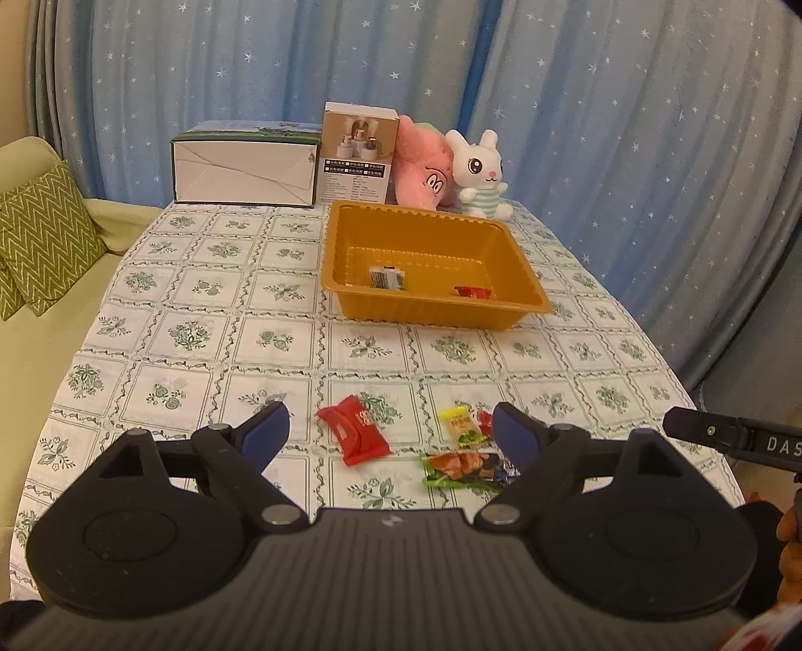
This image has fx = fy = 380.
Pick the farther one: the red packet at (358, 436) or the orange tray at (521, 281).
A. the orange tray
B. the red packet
A.

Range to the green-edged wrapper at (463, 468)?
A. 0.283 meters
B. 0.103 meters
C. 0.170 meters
A.

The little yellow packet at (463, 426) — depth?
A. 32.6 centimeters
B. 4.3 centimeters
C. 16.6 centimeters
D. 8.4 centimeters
A.

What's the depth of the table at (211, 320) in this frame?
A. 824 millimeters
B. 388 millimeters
B.

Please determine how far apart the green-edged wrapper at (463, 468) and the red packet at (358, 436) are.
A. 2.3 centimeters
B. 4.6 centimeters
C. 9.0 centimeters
C.

